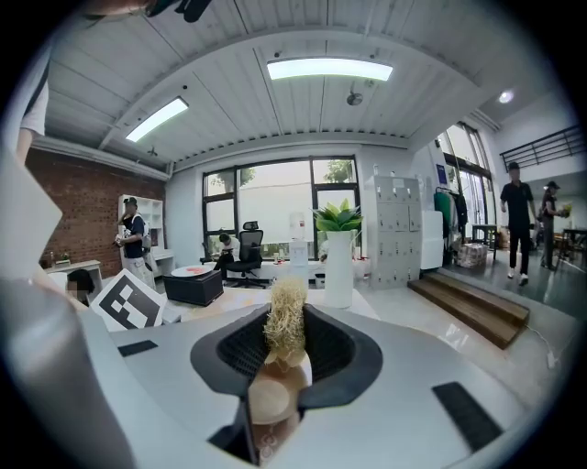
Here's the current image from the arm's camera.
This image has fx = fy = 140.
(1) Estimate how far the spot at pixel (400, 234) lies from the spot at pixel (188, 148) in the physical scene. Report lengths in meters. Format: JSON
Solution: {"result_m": 4.42}
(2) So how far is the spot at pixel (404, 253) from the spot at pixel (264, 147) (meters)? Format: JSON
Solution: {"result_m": 3.23}
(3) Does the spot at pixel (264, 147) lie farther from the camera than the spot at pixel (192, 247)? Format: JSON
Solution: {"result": false}
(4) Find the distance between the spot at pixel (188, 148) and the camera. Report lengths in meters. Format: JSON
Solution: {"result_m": 2.28}
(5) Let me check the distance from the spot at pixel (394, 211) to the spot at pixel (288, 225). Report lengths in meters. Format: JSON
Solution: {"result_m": 2.00}
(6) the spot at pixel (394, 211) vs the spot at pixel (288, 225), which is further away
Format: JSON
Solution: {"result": "spot at pixel (288, 225)"}
